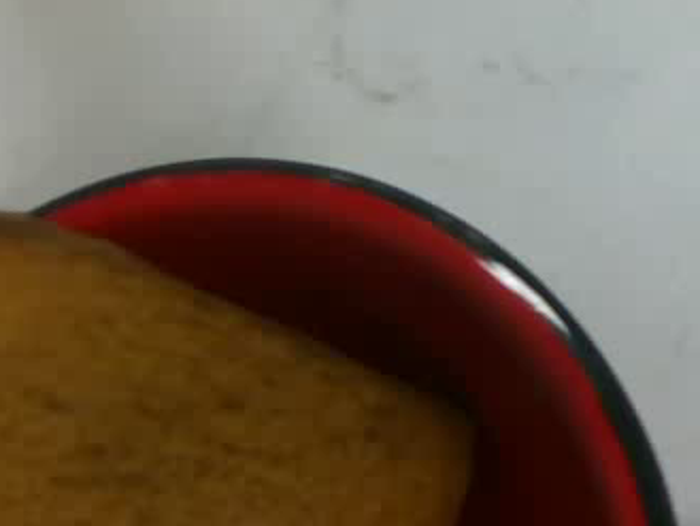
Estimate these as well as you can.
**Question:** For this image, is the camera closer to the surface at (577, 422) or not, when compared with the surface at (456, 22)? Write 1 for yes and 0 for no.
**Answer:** 1

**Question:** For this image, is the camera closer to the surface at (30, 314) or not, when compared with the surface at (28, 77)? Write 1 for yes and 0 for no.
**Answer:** 1

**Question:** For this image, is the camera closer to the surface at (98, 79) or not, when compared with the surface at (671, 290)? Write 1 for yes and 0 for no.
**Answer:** 0

